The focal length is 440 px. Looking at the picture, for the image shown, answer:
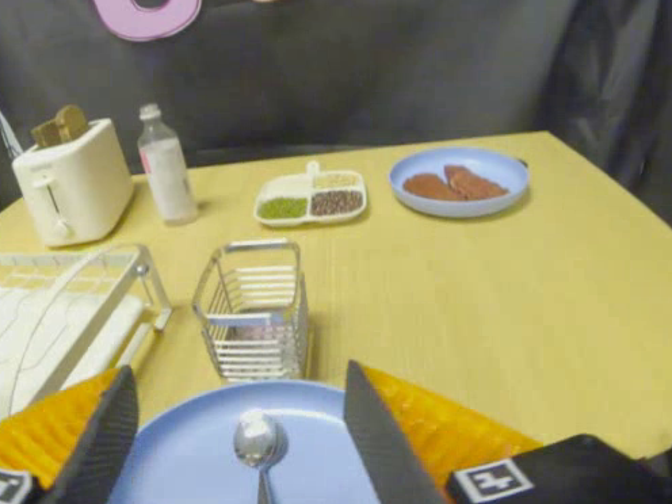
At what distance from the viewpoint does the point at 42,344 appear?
0.384 metres

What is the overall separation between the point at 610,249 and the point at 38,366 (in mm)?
634

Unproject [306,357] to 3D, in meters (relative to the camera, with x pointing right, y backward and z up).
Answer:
(-0.023, -0.383, -0.107)

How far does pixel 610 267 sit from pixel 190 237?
54.3 centimetres

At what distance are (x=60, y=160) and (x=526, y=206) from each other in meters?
0.646

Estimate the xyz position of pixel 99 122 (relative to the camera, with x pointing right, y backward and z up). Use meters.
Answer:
(-0.398, -0.647, 0.249)

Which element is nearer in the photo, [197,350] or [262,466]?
[262,466]

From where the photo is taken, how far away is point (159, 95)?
87.6cm

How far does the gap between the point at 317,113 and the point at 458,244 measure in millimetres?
524

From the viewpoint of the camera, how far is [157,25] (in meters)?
0.776

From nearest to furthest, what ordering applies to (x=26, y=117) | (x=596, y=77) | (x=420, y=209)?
1. (x=420, y=209)
2. (x=596, y=77)
3. (x=26, y=117)

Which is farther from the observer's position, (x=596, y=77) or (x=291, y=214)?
(x=596, y=77)

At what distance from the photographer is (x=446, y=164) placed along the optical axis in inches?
26.37

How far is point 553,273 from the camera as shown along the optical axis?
443 millimetres

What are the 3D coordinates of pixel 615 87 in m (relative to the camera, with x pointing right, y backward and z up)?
(0.635, -0.763, 0.370)

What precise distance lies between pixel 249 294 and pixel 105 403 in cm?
32.4

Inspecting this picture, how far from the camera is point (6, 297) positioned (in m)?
0.455

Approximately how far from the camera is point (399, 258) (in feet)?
1.667

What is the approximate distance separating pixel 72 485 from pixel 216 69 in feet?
3.068

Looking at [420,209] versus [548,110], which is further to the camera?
[548,110]

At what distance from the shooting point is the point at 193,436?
302mm

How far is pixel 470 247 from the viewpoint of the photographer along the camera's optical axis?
1.657 ft

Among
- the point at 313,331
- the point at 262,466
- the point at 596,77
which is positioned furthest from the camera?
the point at 596,77
